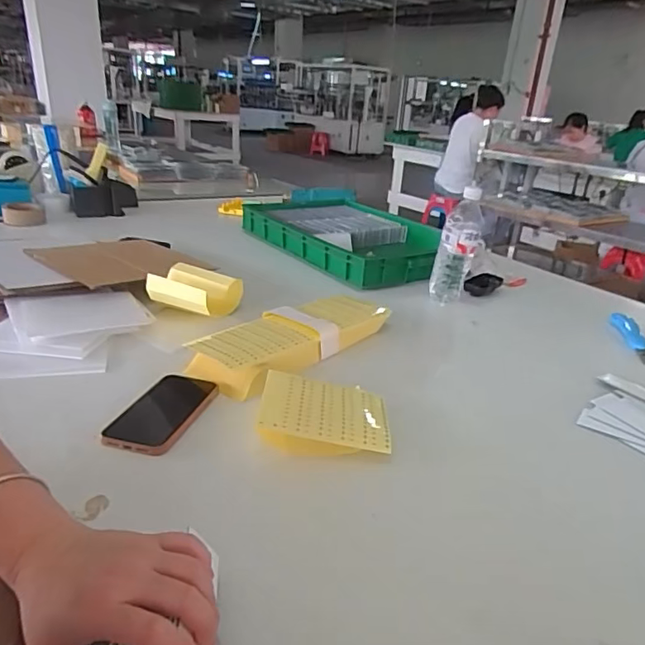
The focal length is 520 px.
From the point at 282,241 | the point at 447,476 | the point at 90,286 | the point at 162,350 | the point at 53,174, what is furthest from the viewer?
the point at 53,174

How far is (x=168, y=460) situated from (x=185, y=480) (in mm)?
41

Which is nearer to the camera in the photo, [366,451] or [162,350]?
[366,451]

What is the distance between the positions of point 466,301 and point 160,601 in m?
0.864

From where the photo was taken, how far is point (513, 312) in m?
1.031

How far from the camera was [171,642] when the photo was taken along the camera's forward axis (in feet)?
0.994

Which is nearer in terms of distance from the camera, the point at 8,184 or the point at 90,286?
the point at 90,286

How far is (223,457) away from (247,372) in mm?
161

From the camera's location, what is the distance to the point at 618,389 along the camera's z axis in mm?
741

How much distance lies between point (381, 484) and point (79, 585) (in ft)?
0.959

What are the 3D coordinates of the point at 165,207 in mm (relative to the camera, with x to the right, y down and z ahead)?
(-483, -352, 1664)

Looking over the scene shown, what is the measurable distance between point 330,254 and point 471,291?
30.6cm

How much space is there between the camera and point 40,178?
5.156 ft

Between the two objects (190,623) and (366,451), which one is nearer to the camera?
(190,623)

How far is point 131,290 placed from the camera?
913 mm

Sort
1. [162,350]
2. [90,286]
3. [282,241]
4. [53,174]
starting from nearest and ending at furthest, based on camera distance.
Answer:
[162,350]
[90,286]
[282,241]
[53,174]

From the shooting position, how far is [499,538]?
19.49 inches

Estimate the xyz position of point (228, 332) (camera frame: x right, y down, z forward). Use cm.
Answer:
(-13.6, 1.6, 77.0)

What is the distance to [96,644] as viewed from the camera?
1.023ft

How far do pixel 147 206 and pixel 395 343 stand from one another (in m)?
1.103

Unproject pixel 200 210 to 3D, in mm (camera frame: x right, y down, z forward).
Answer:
(-381, -349, 1686)

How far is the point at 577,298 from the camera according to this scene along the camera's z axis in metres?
1.124

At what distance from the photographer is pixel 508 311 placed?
1039 millimetres
